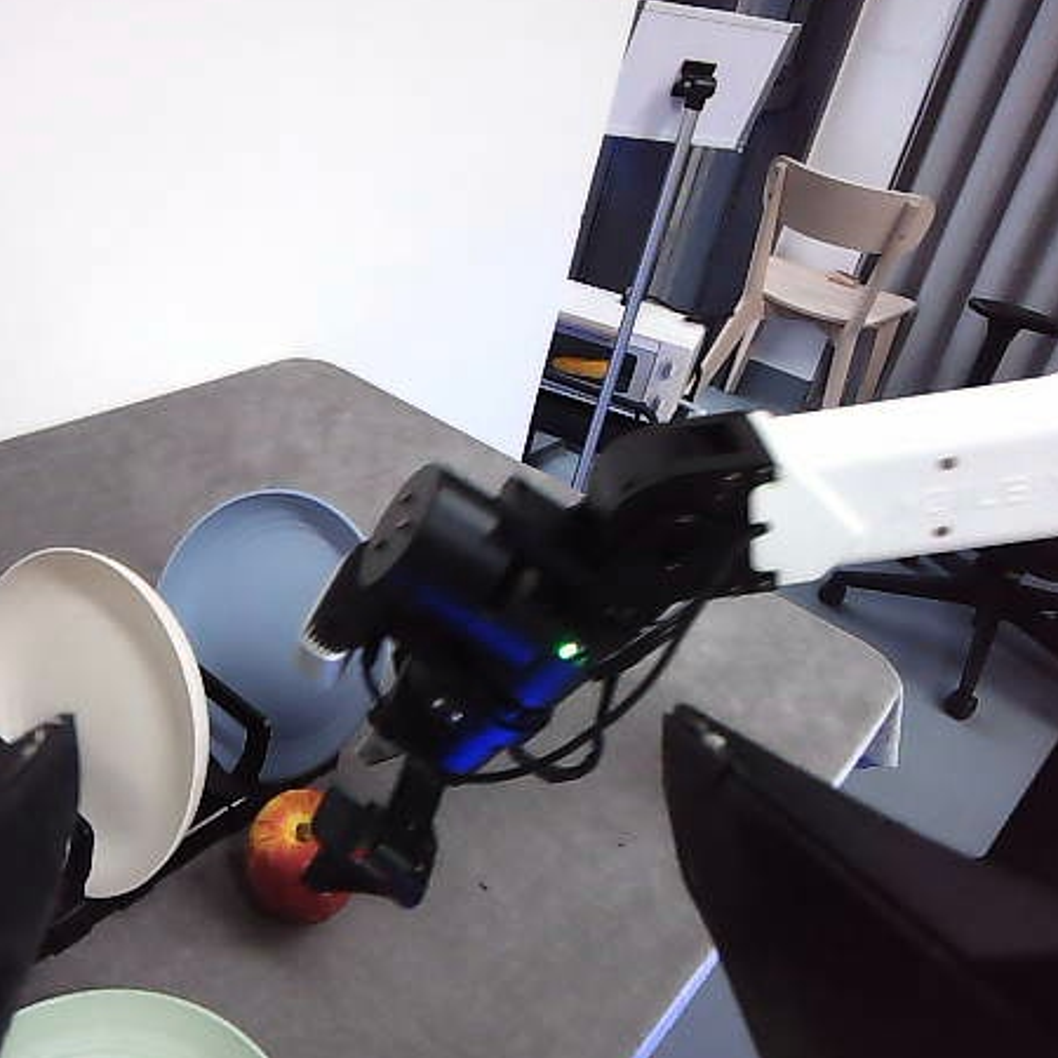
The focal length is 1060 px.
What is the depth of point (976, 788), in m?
2.068
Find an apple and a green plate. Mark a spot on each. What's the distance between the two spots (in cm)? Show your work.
Apple: pixel (285, 845), depth ≈ 61.7 cm
Green plate: pixel (85, 1040), depth ≈ 55.4 cm
Gap across the image ≈ 12.7 cm
Depth gap = 61.7 - 55.4 = 6.3 cm
Straight-line distance = sqrt(gap across the image^2 + depth gap^2) = sqrt(12.7^2 + 6.3^2) = 14.2 cm
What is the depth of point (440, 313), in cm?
151.5
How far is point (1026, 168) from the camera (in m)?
2.842
